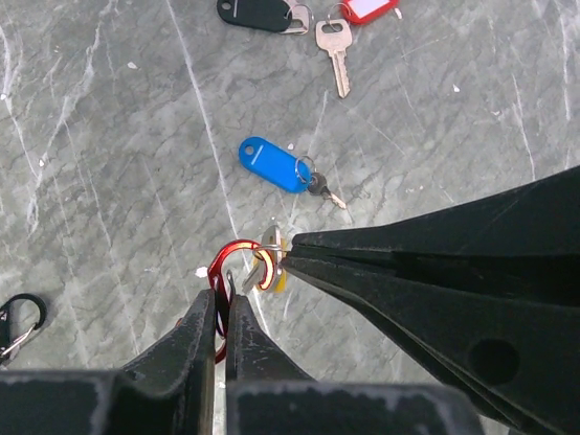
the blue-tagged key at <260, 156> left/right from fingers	right: 7 mm
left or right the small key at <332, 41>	right
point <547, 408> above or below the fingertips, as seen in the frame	below
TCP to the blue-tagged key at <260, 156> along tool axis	128 mm
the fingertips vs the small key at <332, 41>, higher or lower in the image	lower
